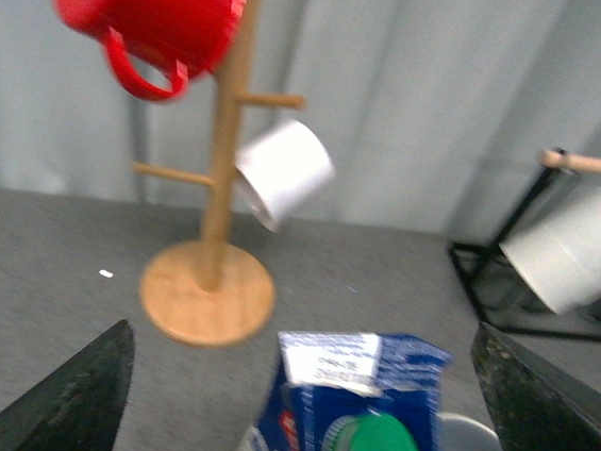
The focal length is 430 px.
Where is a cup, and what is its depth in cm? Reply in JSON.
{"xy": [285, 167], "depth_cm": 32.8}
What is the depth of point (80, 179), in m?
0.49
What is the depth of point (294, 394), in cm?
14.4
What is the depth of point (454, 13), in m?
0.38
